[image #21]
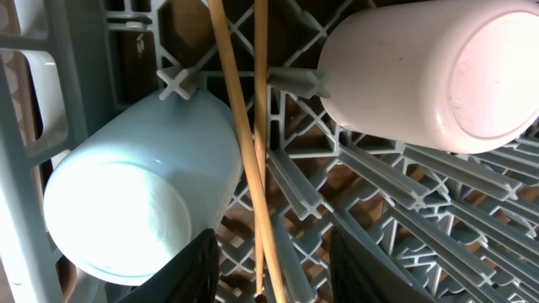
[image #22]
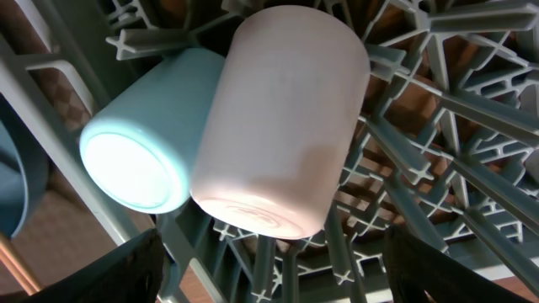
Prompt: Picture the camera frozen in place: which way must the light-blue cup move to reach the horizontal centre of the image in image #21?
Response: right

